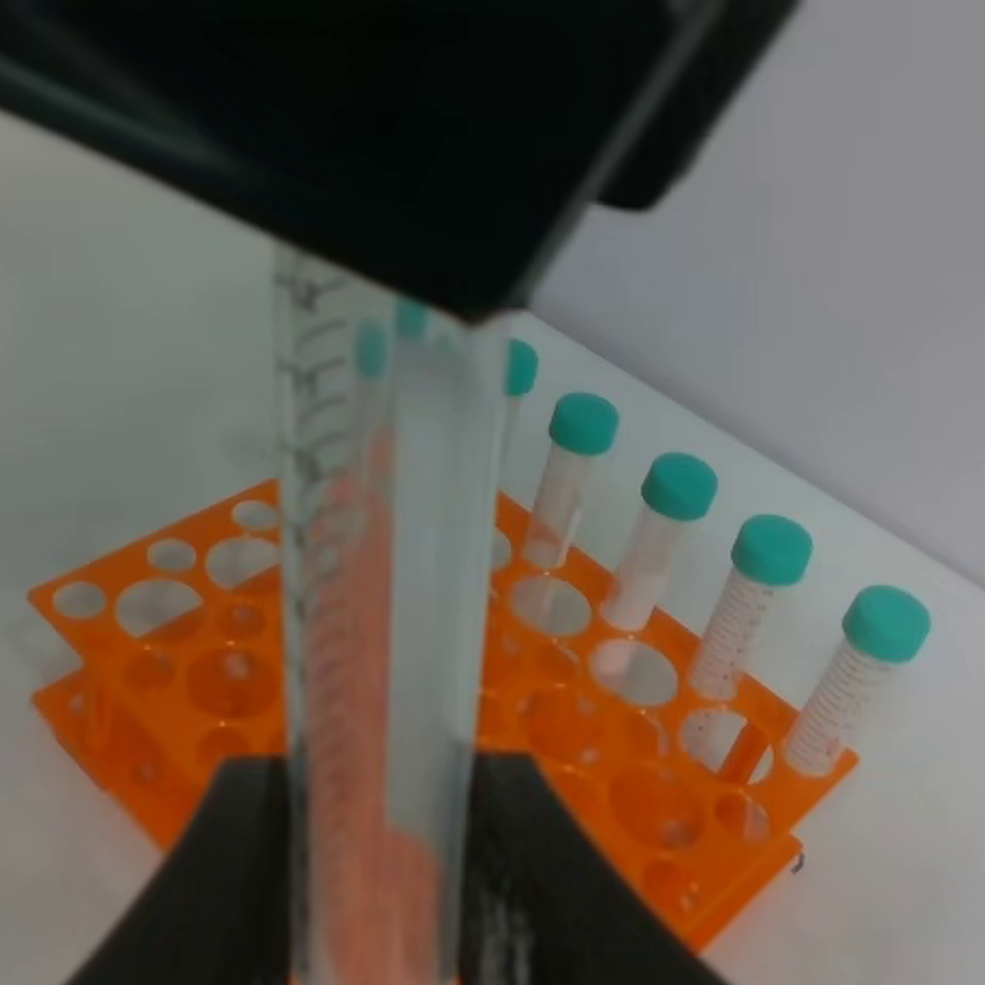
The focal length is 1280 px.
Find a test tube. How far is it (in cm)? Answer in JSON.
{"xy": [582, 428], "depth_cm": 41.3}
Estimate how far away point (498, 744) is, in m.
0.386
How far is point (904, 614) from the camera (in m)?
0.356
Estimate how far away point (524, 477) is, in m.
0.561
